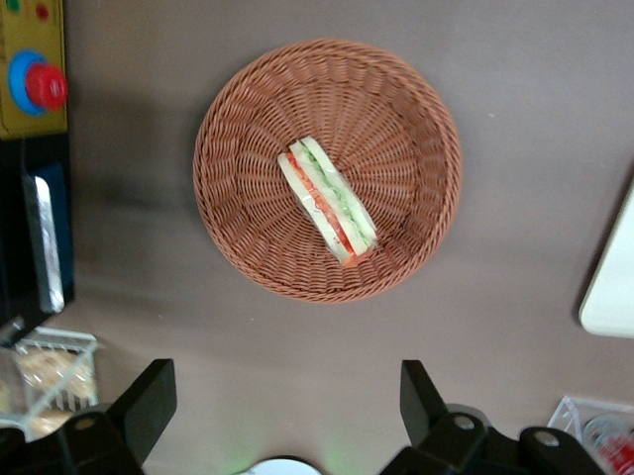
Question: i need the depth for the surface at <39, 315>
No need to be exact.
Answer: Approx. 45 cm

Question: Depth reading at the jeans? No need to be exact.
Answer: No jeans in view

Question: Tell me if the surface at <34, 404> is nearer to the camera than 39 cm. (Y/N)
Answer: N

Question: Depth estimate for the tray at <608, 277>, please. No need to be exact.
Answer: Approx. 51 cm

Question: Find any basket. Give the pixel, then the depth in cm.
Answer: <238, 237>, 47 cm

